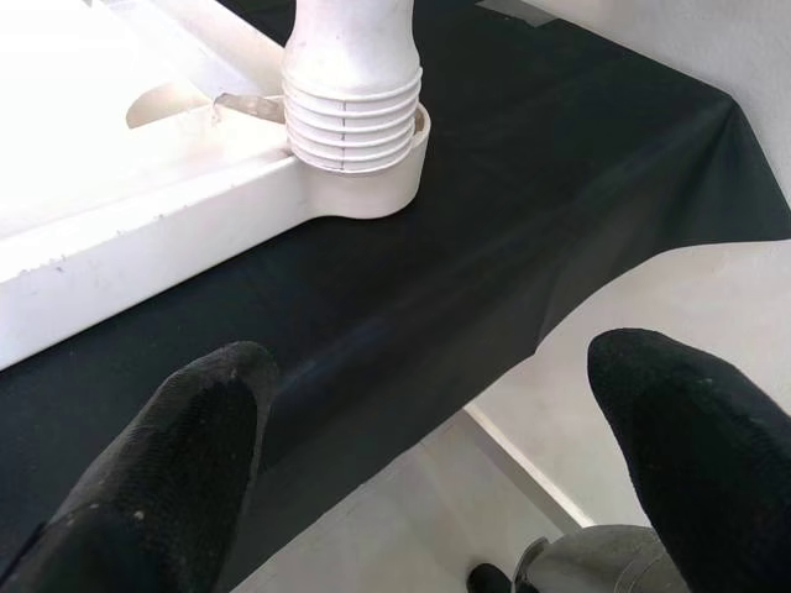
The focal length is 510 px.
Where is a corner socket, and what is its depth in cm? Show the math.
Position in the image: (357, 178)
Edge pixels: (313, 205), (425, 148)
Apparent size = √((425 − 313)² + (205 − 148)²) = 126 px
True size ≈ 6.0 cm
Distance from the camera = focal length × true size ÷ apparent size = 510 × 6.0 ÷ 126 = 24.3 cm
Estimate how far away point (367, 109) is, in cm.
19.9
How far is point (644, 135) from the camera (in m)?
0.322
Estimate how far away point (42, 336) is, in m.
0.181
